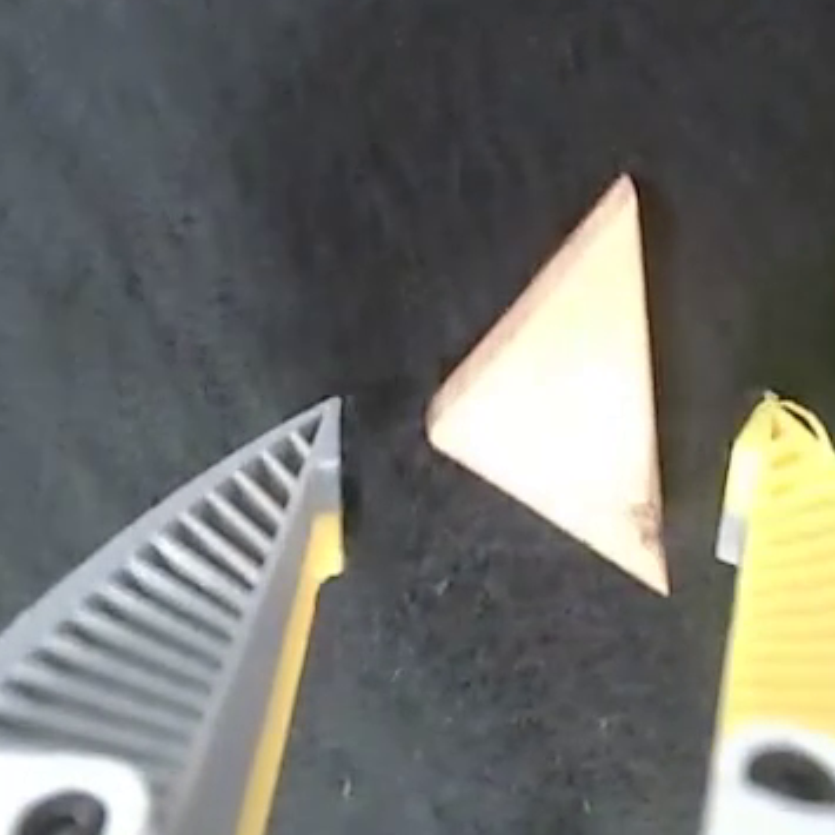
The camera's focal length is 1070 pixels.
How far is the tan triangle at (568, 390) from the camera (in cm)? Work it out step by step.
Actual size ≈ 2.4 cm
Endpoints: (431, 401), (654, 384)
Size in pixels = √((654 - 431)² + (401 - 384)²) = 224 px
Depth = focal length · actual size / size in pixels = 1070 · 2.4 / 224 = 11.5 cm
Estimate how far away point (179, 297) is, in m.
0.115
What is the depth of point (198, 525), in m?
0.102
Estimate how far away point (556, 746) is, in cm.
13.6
